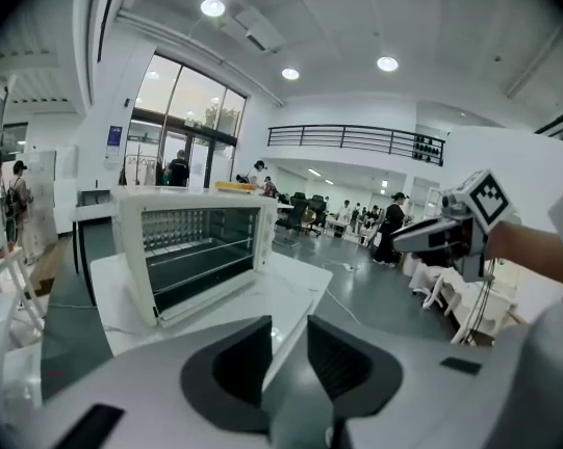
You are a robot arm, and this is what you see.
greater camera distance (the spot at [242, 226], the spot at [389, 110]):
the spot at [389, 110]
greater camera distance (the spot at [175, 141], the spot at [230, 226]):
the spot at [175, 141]
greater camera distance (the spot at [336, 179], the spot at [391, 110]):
the spot at [336, 179]
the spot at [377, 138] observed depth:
4.0 metres
